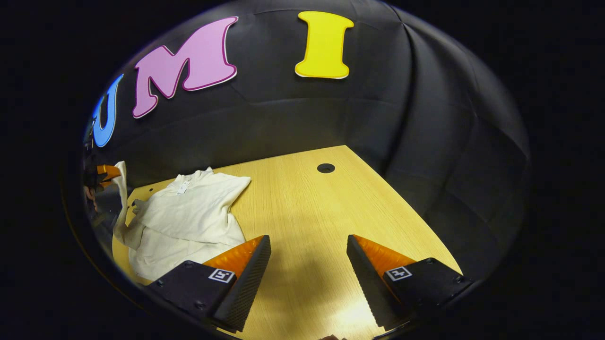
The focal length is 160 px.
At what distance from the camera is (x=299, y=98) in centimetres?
39.1

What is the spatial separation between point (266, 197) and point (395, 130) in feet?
1.802

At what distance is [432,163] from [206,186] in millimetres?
795

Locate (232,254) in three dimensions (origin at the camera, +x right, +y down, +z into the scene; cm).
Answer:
(-5.9, 7.6, 9.9)

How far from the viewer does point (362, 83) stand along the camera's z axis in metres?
0.387

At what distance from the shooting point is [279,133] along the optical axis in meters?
0.471

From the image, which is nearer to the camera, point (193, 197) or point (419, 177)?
point (193, 197)

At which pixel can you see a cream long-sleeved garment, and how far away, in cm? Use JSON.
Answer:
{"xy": [189, 212], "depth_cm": 30.6}

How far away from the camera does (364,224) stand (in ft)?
0.915

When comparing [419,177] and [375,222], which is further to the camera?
[419,177]

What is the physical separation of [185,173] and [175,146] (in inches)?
6.04

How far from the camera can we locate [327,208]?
0.327m

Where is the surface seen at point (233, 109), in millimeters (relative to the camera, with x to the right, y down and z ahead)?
(-196, -206, 355)

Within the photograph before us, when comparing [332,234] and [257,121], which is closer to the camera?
[332,234]

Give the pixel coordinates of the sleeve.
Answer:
(122, 198)

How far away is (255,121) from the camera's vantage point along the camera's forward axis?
41.1 cm

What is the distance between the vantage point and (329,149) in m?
0.566

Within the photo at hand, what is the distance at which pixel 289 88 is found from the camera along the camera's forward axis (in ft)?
1.167

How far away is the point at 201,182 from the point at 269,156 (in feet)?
0.869

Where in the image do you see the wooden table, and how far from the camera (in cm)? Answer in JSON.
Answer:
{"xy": [312, 212], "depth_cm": 32.1}
